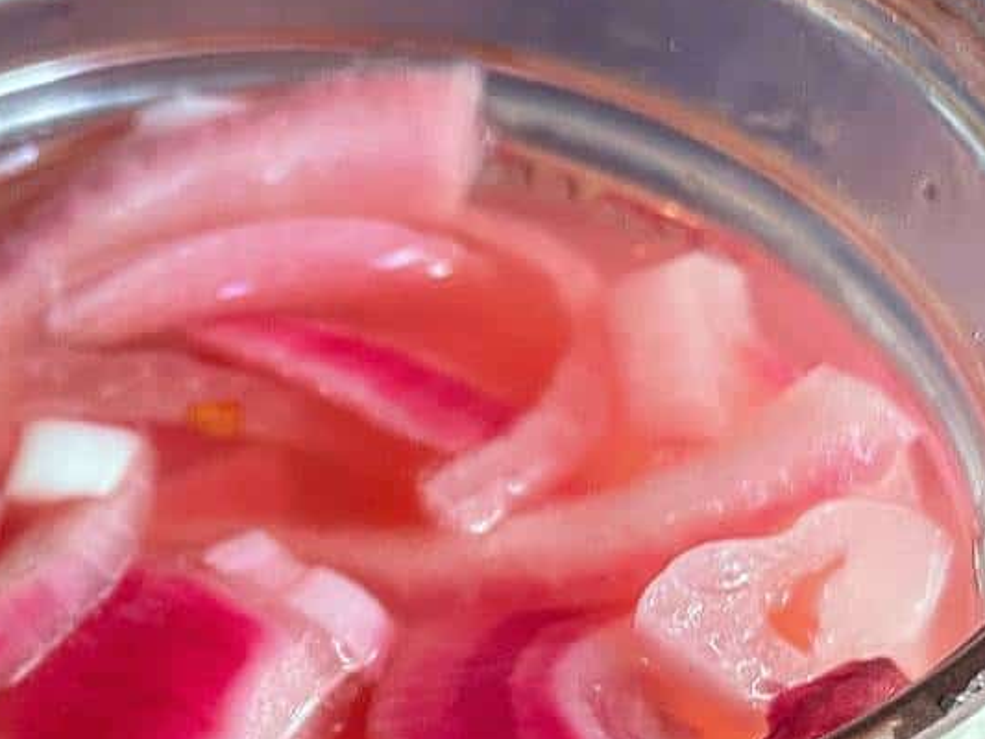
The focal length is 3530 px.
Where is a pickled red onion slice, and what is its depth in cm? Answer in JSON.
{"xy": [645, 508], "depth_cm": 15.8}
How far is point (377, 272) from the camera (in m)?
0.18
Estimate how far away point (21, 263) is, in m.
0.18
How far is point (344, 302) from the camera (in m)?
0.17
